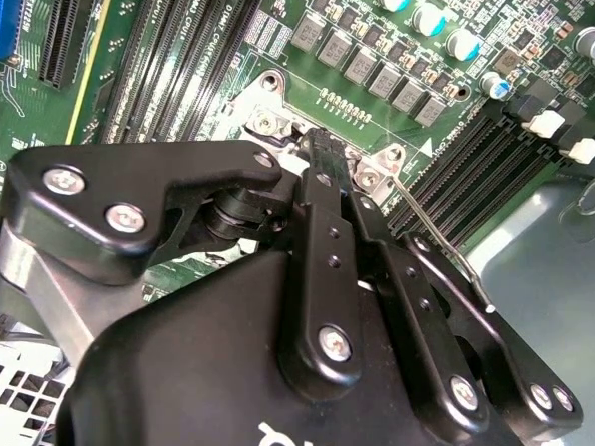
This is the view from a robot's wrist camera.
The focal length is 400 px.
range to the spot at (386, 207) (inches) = 7.0
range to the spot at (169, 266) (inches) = 7.8
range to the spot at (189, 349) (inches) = 2.4
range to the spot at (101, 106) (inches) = 5.4
